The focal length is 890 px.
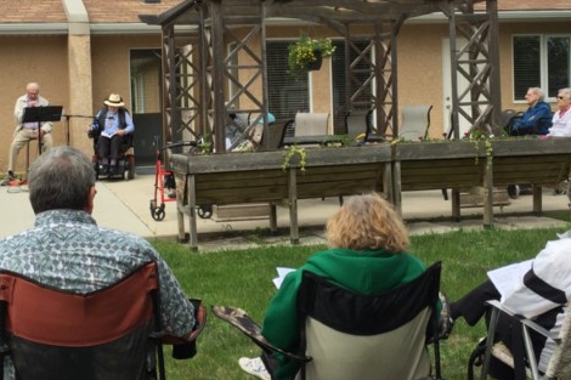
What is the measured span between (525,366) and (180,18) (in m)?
10.6

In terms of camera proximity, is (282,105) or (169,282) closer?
(169,282)

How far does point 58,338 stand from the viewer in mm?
2945

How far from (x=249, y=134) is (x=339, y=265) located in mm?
8113

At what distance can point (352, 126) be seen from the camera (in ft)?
47.7

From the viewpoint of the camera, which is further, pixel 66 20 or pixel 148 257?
pixel 66 20

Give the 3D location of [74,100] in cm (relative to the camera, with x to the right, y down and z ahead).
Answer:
(-395, -168, 1656)

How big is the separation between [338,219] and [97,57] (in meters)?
14.4

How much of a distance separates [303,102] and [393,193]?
30.2 ft

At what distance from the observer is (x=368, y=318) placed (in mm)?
3356

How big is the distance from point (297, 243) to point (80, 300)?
586 cm

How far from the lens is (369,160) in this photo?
9239 millimetres

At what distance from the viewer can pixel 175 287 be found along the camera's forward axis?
3308 millimetres

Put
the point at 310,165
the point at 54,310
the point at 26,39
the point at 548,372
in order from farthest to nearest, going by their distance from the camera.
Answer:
the point at 26,39
the point at 310,165
the point at 548,372
the point at 54,310

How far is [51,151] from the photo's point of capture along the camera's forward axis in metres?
3.45

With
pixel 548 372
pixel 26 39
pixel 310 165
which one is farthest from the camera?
pixel 26 39

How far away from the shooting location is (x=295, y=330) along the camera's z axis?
11.2 ft

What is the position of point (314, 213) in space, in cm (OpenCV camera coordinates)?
(33, 27, 1062)

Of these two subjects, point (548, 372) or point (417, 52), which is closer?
point (548, 372)

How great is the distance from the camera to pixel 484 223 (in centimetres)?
969

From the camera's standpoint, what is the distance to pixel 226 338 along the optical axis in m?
5.49

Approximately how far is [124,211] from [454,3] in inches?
191

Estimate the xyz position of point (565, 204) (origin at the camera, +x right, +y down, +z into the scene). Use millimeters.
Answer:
(3424, 175, 11129)
